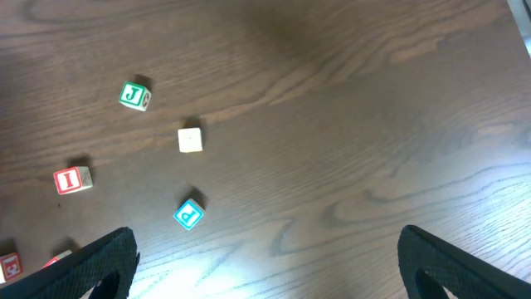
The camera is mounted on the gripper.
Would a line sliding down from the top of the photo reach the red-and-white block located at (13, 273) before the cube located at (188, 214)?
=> no
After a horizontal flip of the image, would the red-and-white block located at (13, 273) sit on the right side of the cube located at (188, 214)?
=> yes
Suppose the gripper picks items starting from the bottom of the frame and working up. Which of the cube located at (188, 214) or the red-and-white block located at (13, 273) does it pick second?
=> the cube
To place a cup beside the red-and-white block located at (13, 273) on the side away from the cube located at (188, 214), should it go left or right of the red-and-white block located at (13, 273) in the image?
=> left
